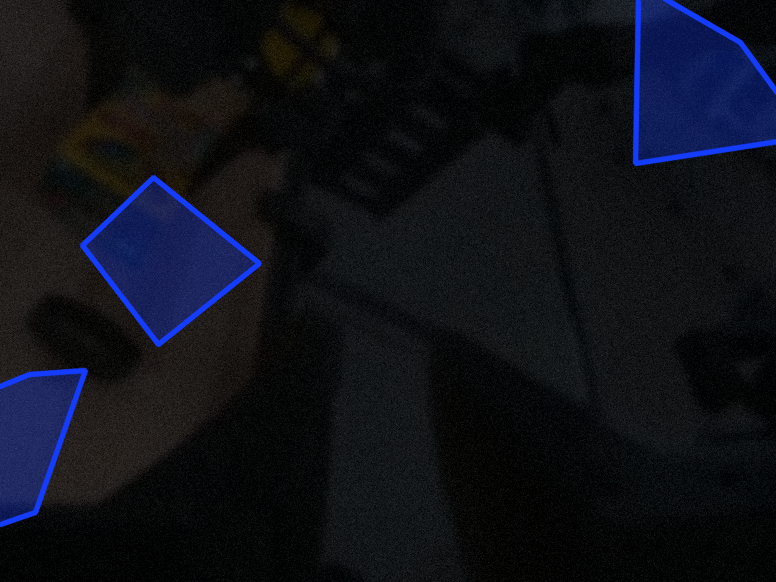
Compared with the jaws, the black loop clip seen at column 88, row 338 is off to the left.
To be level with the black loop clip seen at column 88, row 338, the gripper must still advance 22.3 cm.
